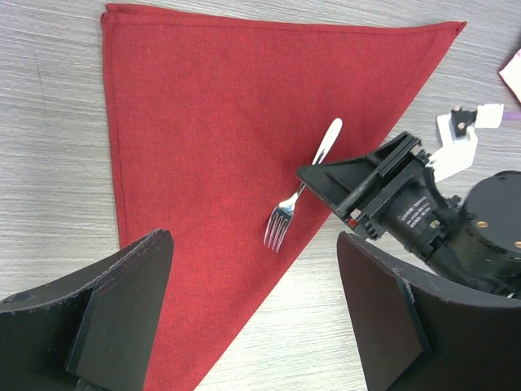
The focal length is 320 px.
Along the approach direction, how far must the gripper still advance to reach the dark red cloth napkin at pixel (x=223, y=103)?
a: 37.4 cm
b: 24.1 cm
b
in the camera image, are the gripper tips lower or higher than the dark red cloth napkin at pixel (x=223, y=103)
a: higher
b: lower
b
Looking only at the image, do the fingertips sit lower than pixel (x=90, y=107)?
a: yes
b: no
a
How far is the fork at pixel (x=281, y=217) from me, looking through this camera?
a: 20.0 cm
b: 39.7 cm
b
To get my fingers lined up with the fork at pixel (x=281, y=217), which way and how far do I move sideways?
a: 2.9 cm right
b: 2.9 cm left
a
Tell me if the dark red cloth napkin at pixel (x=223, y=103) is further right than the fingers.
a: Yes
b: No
b
